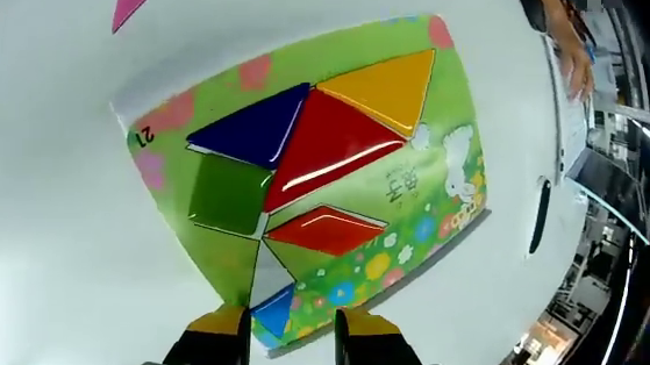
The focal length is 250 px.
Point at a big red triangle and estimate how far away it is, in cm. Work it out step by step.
Pixel: (335, 141)
Edges: (302, 111), (336, 179)
Apparent size = sqrt((336 - 302)^2 + (179 - 111)^2) = 76 px
Real size: about 3.8 cm
Distance = focal length * real size / apparent size = 250 * 3.8 / 76 = 12.5 cm
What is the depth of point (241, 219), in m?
0.117
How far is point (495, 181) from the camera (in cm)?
19.3
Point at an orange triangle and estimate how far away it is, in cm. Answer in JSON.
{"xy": [386, 90], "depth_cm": 11.8}
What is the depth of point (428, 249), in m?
0.154
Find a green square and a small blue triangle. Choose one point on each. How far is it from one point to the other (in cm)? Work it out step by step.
Green square: at (229, 193), depth: about 11.2 cm
Small blue triangle: at (252, 135), depth: about 10.8 cm
Difference in the image plane: about 2.9 cm
Depth difference = 11.2 - 10.8 = 0.4 cm
Total distance = sqrt(difference in the image plane^2 + depth difference^2) = sqrt(2.9^2 + 0.4^2) = 2.9 cm
